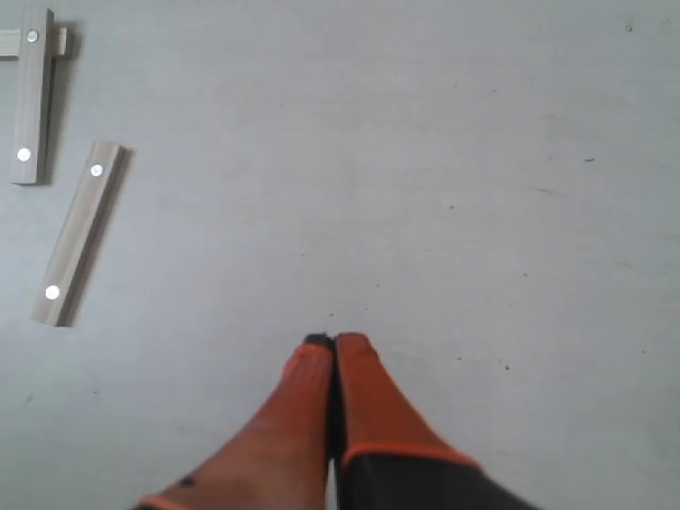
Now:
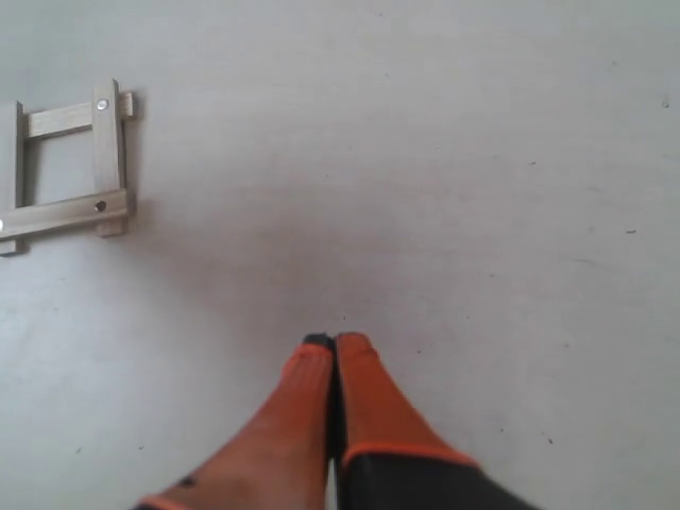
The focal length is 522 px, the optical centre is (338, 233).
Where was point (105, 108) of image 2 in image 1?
[35, 41]
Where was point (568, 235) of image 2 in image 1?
[528, 166]
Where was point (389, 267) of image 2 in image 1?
[347, 204]
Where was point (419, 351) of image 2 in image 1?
[378, 287]
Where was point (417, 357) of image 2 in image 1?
[375, 294]
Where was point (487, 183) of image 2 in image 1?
[446, 114]
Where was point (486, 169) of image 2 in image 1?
[445, 100]
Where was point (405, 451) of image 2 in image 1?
on the gripper
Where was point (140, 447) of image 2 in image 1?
[95, 395]
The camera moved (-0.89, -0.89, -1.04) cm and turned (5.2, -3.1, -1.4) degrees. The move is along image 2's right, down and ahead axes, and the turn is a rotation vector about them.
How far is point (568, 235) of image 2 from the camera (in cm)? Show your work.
Same point in image 1: (528, 166)
Lens distortion: small
Corrected for the turn = (528, 166) rotated by (-5.2, 3.1, 1.4) degrees = (560, 218)
Shift in y = 218 − 235 = -17 px
Pixels from centre = 218 − 233 = -15 px
Depth = (focal length × move down − pixels from centre × move ahead) / shift = (522 × (-0.89) − (-15) × (-1.04)) / (-17) = (-464.58 − 15.6) / (-17) = -480.18 / (-17) = 28.2 cm
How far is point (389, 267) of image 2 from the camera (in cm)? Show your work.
Same point in image 1: (347, 204)
Lens distortion: small
Corrected for the turn = (347, 204) rotated by (-5.2, 3.1, 1.4) degrees = (375, 252)
Shift in y = 252 − 267 = -15 px
Pixels from centre = 252 − 233 = 19 px
Depth = (focal length × move down − pixels from centre × move ahead) / shift = (522 × (-0.89) − 19 × (-1.04)) / (-15) = (-464.58 − (-19.76)) / (-15) = -444.82 / (-15) = 29.7 cm
